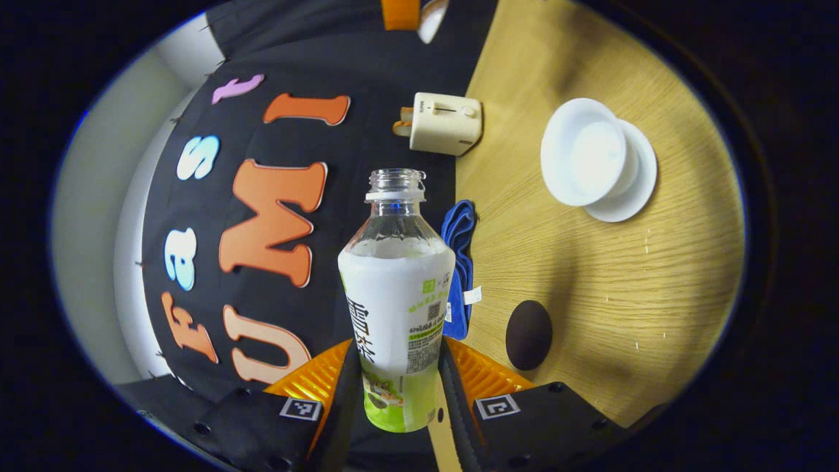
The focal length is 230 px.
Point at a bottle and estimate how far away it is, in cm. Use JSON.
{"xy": [394, 257], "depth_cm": 8.4}
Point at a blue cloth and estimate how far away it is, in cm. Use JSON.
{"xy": [459, 217], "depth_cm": 44.4}
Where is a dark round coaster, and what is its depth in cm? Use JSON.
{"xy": [530, 321], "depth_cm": 20.8}
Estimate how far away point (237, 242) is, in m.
0.511
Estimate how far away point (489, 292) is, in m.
0.330
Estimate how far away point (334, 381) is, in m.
0.081
